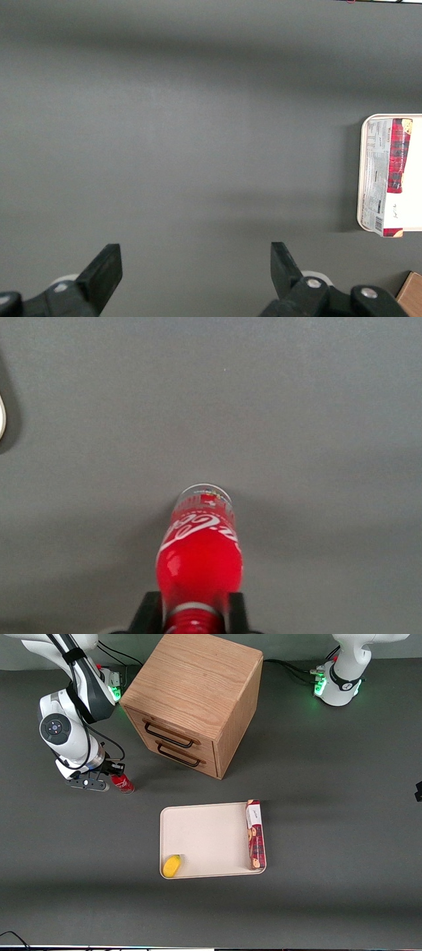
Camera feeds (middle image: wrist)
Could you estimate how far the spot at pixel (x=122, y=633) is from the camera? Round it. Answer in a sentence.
The spot at pixel (x=122, y=633) appears at a camera distance of 11 cm.
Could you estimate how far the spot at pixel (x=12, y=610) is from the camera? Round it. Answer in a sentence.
The spot at pixel (x=12, y=610) appears at a camera distance of 32 cm.
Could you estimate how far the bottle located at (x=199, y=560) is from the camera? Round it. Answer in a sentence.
The bottle located at (x=199, y=560) appears at a camera distance of 17 cm.
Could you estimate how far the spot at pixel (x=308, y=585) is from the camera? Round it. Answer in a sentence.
The spot at pixel (x=308, y=585) appears at a camera distance of 33 cm.
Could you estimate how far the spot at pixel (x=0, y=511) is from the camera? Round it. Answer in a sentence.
The spot at pixel (x=0, y=511) appears at a camera distance of 30 cm.
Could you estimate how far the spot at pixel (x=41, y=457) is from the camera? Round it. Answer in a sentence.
The spot at pixel (x=41, y=457) appears at a camera distance of 29 cm.
